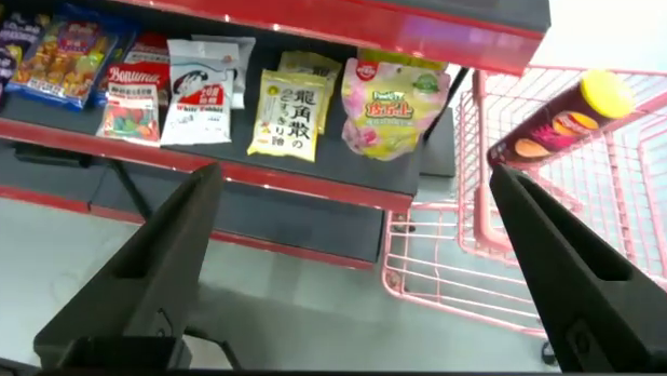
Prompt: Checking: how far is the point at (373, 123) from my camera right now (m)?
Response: I'd say 0.625 metres.

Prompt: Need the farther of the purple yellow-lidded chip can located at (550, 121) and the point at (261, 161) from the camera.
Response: The point at (261, 161) is the more distant one.

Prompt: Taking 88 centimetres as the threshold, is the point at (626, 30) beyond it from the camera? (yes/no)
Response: Yes.

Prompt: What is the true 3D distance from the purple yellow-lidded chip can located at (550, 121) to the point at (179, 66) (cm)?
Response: The distance is about 65.7 centimetres.

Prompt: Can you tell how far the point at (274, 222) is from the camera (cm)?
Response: About 104.4 centimetres from the camera.

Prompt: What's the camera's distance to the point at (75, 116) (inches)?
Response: Roughly 27.1 inches from the viewpoint.

